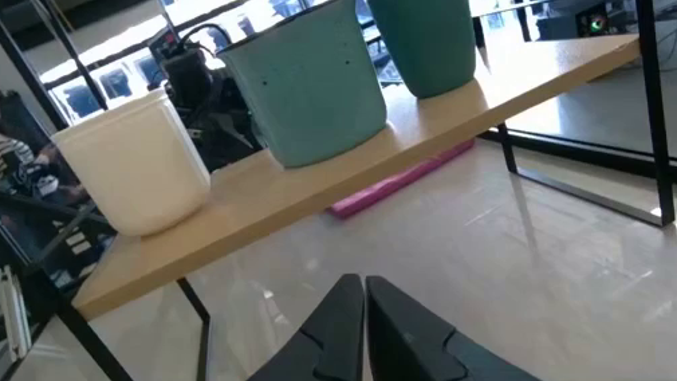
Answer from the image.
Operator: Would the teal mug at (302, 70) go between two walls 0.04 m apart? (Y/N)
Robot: N
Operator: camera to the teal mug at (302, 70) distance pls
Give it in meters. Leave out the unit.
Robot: 0.286
